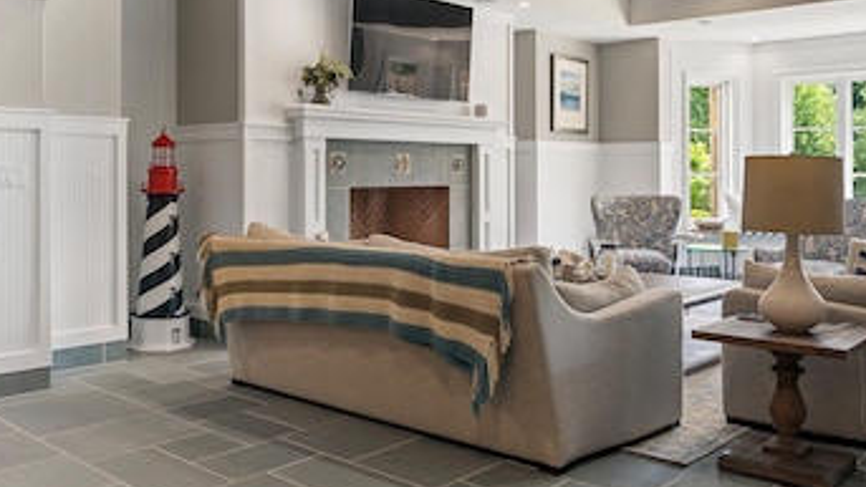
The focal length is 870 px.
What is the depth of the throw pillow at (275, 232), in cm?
461.3
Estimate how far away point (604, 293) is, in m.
3.65
